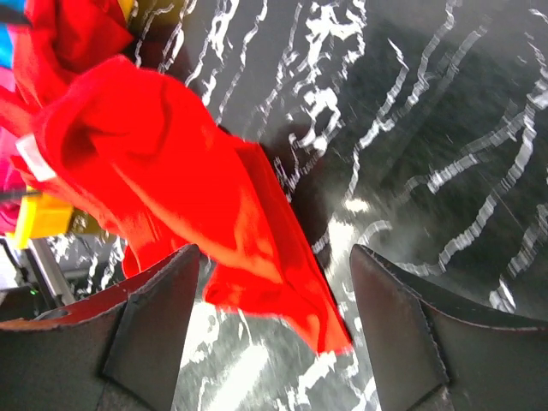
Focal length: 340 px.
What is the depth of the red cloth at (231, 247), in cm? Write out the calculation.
True size ≈ 22.1 cm
Endpoints: (68, 90), (338, 350)
Size in the image = √((338 − 68)² + (350 − 90)²) = 375 px
Distance from the camera = focal length × true size ÷ size in the image = 340 × 22.1 ÷ 375 = 20.0 cm
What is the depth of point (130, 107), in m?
0.183
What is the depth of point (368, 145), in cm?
20.9
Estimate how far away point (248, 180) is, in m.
0.214
